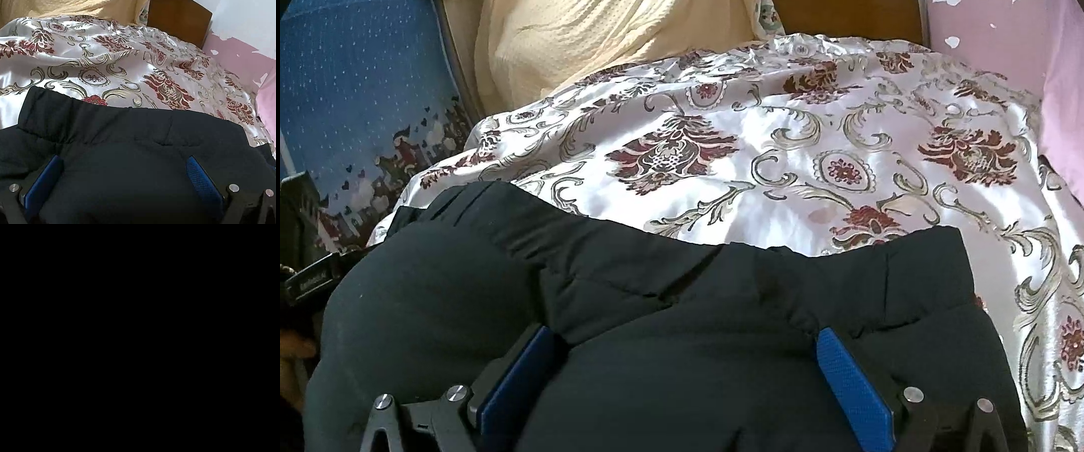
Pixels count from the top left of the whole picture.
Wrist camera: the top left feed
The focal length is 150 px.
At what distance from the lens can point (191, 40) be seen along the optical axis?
1.430m

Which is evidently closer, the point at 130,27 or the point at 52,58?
the point at 52,58

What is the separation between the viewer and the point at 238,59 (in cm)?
106.8

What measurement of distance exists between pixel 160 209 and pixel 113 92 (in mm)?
202

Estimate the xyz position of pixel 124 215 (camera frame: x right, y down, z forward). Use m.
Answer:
(-0.007, 0.064, 0.077)

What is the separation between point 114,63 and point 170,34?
1.263 m

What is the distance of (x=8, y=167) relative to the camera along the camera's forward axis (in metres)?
0.082

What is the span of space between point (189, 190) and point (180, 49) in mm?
1119

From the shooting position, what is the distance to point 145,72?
0.404m

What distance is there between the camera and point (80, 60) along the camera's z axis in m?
0.253

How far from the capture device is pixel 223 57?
124.2cm

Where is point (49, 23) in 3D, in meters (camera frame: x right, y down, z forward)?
(-0.234, -0.246, 0.305)

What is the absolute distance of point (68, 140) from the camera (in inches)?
5.25

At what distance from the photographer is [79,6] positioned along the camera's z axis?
63.5 centimetres

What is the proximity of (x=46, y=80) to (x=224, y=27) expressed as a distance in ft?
5.568

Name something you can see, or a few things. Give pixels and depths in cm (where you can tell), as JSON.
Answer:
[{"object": "wooden headboard", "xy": [178, 14], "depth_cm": 122.8}, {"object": "large black padded garment", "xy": [116, 151]}]

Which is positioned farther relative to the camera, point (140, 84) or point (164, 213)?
point (140, 84)

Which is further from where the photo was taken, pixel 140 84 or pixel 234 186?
pixel 140 84
